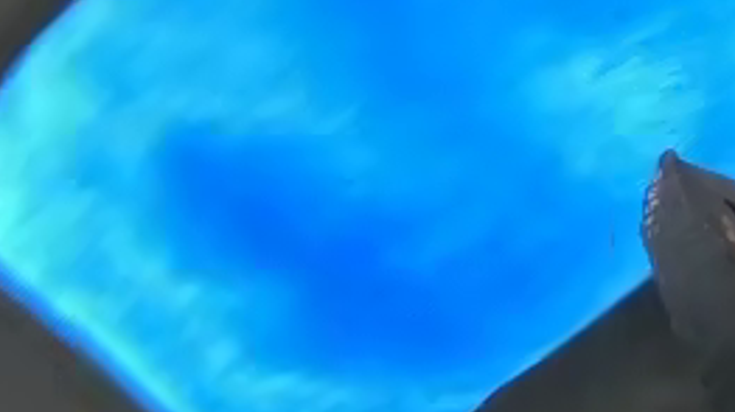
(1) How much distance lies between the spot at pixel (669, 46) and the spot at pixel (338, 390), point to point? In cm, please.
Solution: 9.0 centimeters
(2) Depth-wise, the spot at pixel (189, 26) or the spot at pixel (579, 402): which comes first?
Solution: the spot at pixel (189, 26)
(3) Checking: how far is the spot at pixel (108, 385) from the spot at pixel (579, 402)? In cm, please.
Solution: 11.7 centimeters
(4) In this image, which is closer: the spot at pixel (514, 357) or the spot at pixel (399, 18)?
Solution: the spot at pixel (399, 18)
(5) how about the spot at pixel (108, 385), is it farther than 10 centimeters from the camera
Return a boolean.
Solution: true
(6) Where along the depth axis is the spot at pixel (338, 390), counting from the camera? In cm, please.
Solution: 18.7 centimeters
